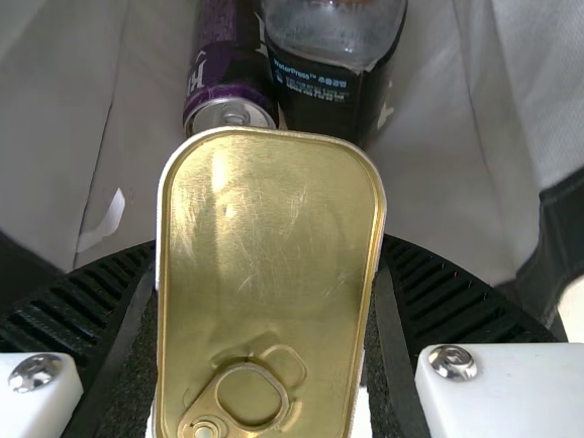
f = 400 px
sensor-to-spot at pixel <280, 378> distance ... 0.104 meters
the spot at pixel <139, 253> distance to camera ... 0.108 meters
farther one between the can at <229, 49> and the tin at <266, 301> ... The can
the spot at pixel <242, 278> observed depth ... 0.101 meters
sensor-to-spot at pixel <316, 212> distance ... 0.101 meters
